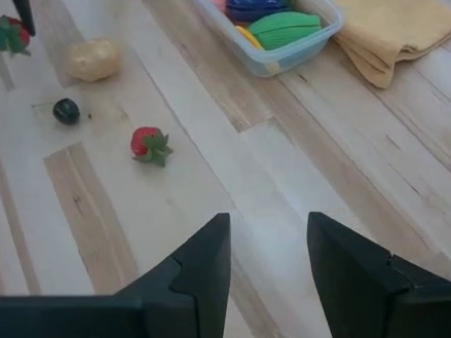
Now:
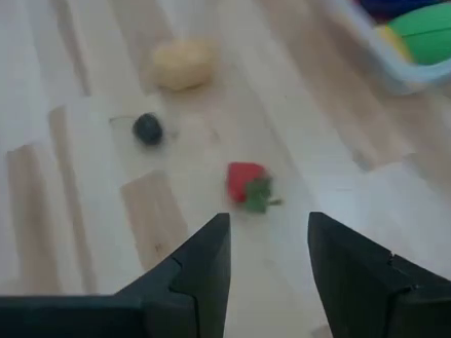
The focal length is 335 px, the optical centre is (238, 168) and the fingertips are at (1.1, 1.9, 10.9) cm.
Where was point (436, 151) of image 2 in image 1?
[290, 115]
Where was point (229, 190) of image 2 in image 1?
[133, 150]
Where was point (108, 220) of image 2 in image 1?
[33, 185]
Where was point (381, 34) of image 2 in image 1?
[241, 31]
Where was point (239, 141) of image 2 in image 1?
[143, 116]
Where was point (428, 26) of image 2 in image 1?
[273, 26]
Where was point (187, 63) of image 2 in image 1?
[98, 58]
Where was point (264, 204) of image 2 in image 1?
[163, 159]
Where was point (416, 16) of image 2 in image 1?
[265, 20]
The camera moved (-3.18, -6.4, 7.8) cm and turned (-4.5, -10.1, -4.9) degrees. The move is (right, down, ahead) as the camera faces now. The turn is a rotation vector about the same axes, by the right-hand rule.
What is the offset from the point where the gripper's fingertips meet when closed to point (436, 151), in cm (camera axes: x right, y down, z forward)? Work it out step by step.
In image 1: (290, 115)
Lens distortion: small
With the camera's turn undone = (290, 115) rotated by (4.5, 10.1, 4.9) degrees = (360, 92)
Parallax in x = 360 - 436 = -76 px
Pixels from centre = 360 - 238 = 122 px
Depth = (focal length * move right - pixels from centre * move ahead) / parallax = (335 * (-3.18) - 122 * 7.8) / (-76) = (-1065.3 - 951.6) / (-76) = -2016.9 / (-76) = 26.5 cm
Right of the camera = (x - centre x) * depth / focal length = (436 - 238) * 26.5 / 335 = 15.7 cm
Down from the camera = (y - centre y) * depth / focal length = (151 - 168) * 26.5 / 335 = -1.3 cm
Offset = (right, down, depth) - fingertips = (15.7, -1.3, 26.5) - (1.1, 1.9, 10.9) = (14.6, -3.2, 15.6) cm
Would the fingertips close on that exact spot? no
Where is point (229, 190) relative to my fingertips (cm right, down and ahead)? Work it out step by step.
In image 1: (133, 150)
Lens distortion: small
With the camera's turn undone = (133, 150) rotated by (4.5, 10.1, 4.9) degrees = (197, 118)
Parallax in y = 118 - 190 = -72 px
Pixels from centre = 118 - 168 = -50 px
Depth = (focal length * move down - pixels from centre * move ahead) / parallax = (335 * (-6.4) - (-50) * 7.8) / (-72) = (-2144 - (-390)) / (-72) = -1754 / (-72) = 24.4 cm
Right of the camera = (x - centre x) * depth / focal length = (229 - 238) * 24.4 / 335 = -0.7 cm
Down from the camera = (y - centre y) * depth / focal length = (190 - 168) * 24.4 / 335 = 1.6 cm
Offset = (right, down, depth) - fingertips = (-0.7, 1.6, 24.4) - (1.1, 1.9, 10.9) = (-1.8, -0.3, 13.5) cm
Would the fingertips close on that exact spot? no
